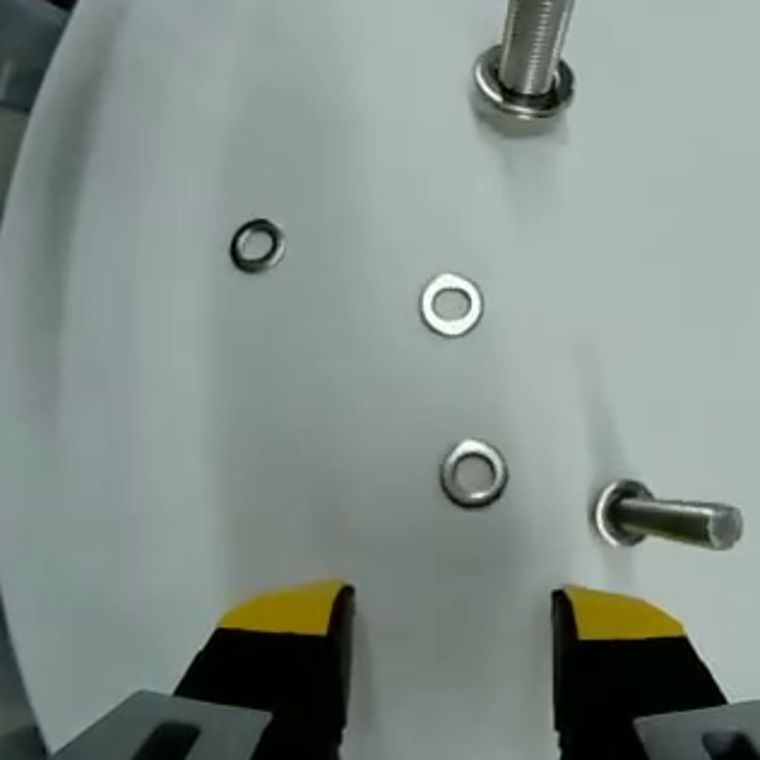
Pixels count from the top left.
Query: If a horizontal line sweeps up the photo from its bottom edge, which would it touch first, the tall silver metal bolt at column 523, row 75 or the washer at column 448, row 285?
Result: the washer
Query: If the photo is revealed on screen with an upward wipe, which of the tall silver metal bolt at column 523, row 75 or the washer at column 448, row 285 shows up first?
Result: the washer
